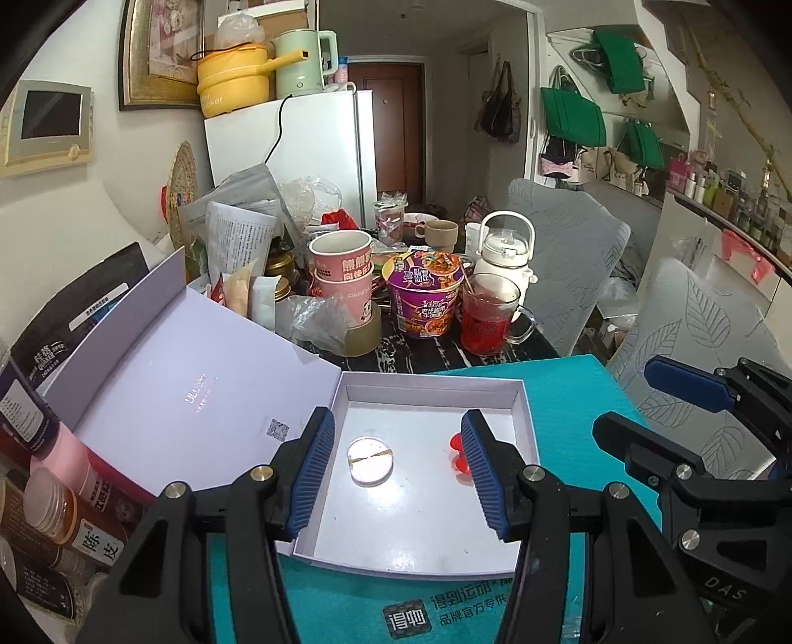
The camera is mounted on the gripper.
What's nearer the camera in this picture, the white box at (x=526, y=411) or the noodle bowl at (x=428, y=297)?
the white box

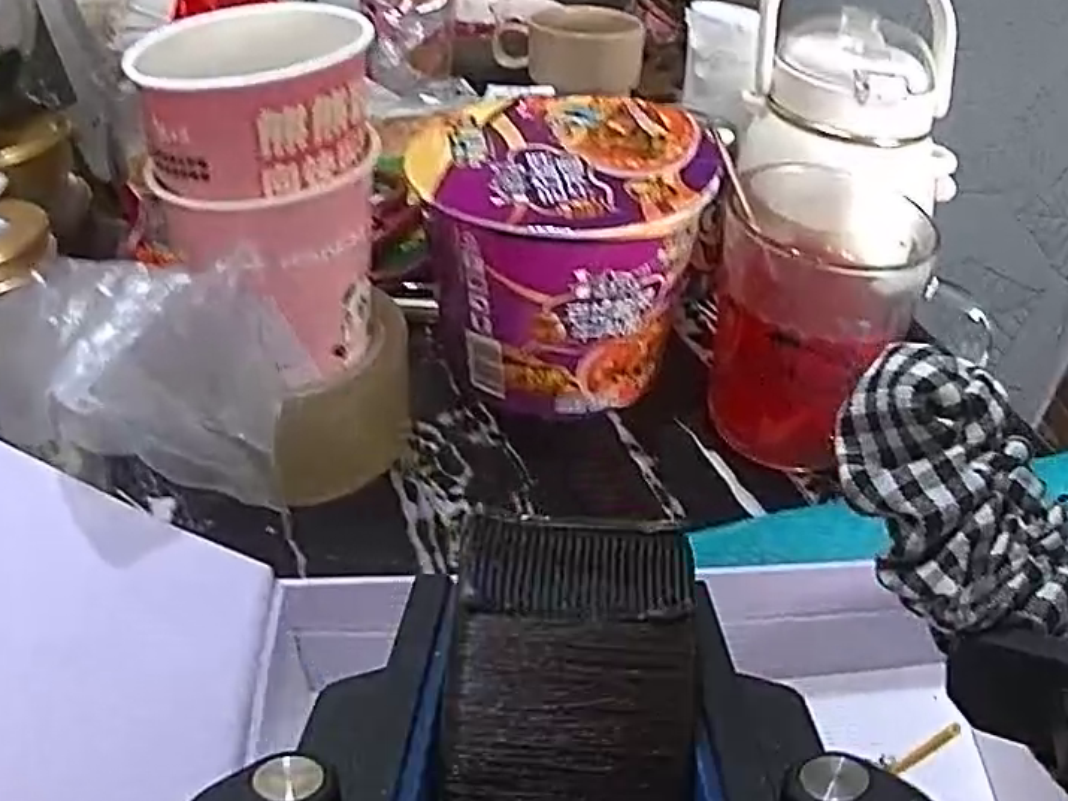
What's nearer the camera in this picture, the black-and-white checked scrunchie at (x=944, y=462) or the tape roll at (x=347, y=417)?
the black-and-white checked scrunchie

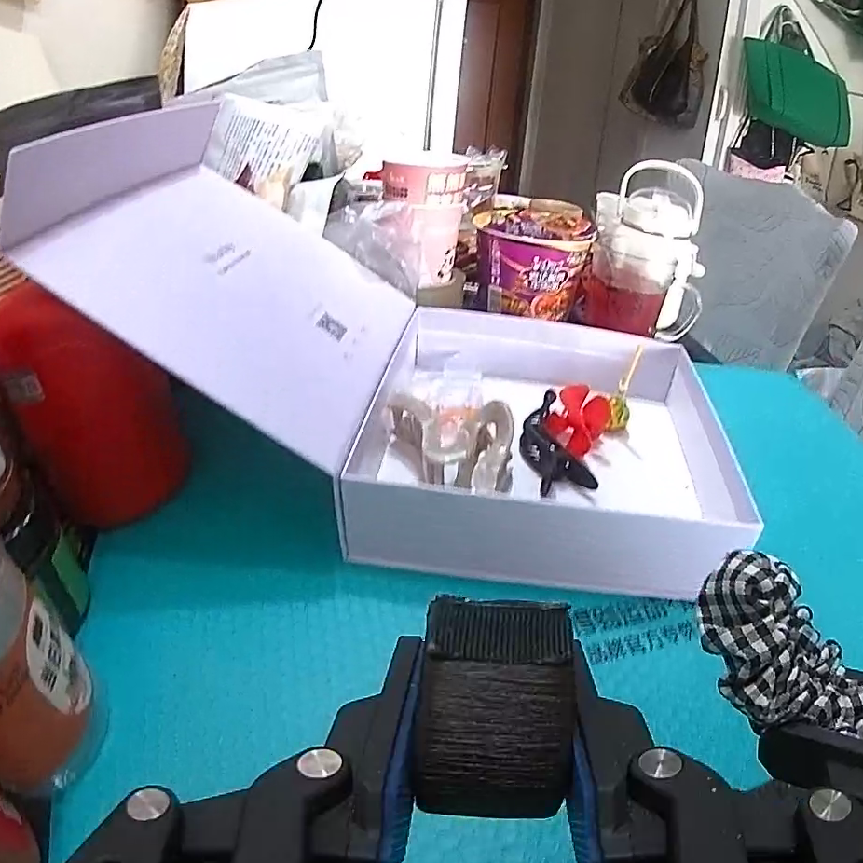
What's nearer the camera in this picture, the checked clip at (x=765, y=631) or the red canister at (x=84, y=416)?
the checked clip

